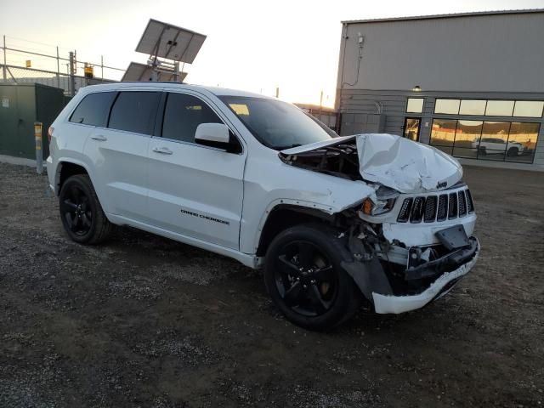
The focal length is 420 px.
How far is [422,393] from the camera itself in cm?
268

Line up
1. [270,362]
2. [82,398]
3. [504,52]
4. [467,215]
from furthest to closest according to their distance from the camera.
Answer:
[504,52]
[467,215]
[270,362]
[82,398]

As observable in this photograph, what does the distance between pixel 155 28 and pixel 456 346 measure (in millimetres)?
8739

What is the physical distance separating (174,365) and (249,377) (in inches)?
20.2

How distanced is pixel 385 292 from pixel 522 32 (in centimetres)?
2383

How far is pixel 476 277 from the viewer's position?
15.4 feet

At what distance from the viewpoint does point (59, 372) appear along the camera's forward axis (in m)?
2.70

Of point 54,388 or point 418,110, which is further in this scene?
point 418,110

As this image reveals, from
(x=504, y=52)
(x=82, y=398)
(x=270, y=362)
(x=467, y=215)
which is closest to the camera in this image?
(x=82, y=398)

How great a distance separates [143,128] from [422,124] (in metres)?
22.7

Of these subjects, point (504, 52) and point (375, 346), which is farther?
point (504, 52)

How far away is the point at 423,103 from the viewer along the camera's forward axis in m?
24.2

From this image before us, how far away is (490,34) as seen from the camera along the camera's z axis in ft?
72.1

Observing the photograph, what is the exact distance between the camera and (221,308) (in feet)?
12.1

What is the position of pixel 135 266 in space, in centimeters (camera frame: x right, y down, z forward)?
(-146, 67, 453)

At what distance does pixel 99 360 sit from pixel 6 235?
3418mm

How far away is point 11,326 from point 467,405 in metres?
3.23

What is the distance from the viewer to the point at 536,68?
21250 mm

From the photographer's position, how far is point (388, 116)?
25.2 metres

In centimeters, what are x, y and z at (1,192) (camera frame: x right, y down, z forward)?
(-514, -22, 803)

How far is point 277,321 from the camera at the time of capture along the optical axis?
3.49 meters

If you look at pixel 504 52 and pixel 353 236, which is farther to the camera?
pixel 504 52

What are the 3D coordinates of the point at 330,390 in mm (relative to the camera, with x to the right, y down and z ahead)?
(364, 1168, 2650)
